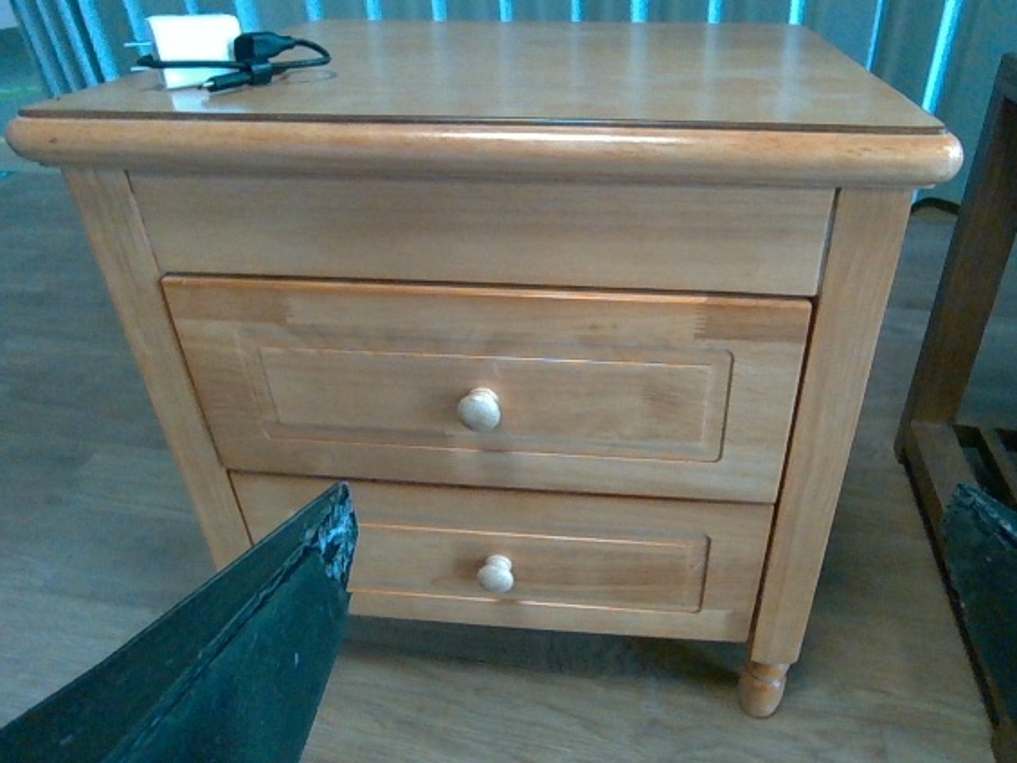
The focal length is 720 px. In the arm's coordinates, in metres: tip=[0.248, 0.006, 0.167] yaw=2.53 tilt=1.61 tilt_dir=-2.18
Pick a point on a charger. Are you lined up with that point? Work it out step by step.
Charger: pixel (195, 42)
Going straight down, the gripper lands: below the picture
Gap right in the picture ≈ -0.224 m
Gap up in the picture ≈ 0.353 m
Picture right, in the arm's axes = (cos(yaw), sin(yaw)) = (cos(2.53), sin(2.53)) = (-0.819, 0.574)
Picture up, in the arm's axes = (-sin(yaw), cos(yaw)) = (-0.574, -0.819)
Move = gap right × picture right + gap up × picture up = -0.224 × (-0.819, 0.574) + 0.353 × (-0.574, -0.819) = (-0.019, -0.418) m
Goal = tip + move = (0.248, 0.006) + (-0.019, -0.418) = (0.229, -0.412) m
Distance to move = √((-0.019)² + (-0.418)²) = 0.418 m
Lined up (within 0.02 m)? 0.418 ≥ 0.02, so no
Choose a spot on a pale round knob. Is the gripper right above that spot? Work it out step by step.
Pale round knob: pixel (479, 409)
Going straight down, the gripper lands: below the picture
Gap right in the picture ≈ -0.071 m
Gap up in the picture ≈ 0.277 m
Picture right, in the arm's axes = (cos(yaw), sin(yaw)) = (cos(2.53), sin(2.53)) = (-0.819, 0.574)
Picture up, in the arm's axes = (-sin(yaw), cos(yaw)) = (-0.574, -0.819)
Move = gap right × picture right + gap up × picture up = -0.071 × (-0.819, 0.574) + 0.277 × (-0.574, -0.819) = (-0.101, -0.268) m
Goal = tip + move = (0.248, 0.006) + (-0.101, -0.268) = (0.147, -0.262) m
Distance to move = √((-0.101)² + (-0.268)²) = 0.286 m
Lined up (within 0.02 m)? 0.286 ≥ 0.02, so no
